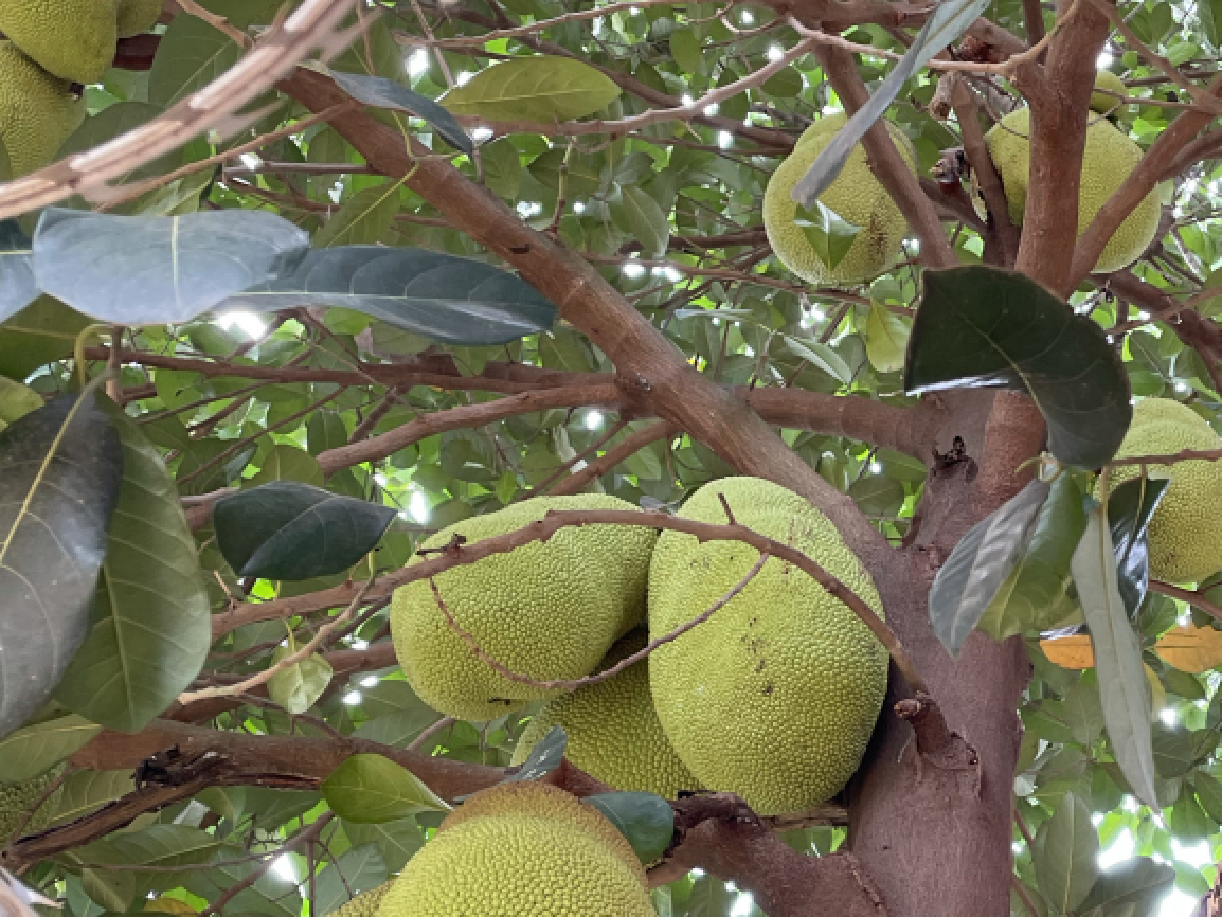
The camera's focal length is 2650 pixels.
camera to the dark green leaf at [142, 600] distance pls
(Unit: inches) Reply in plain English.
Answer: 42.4 inches or so.
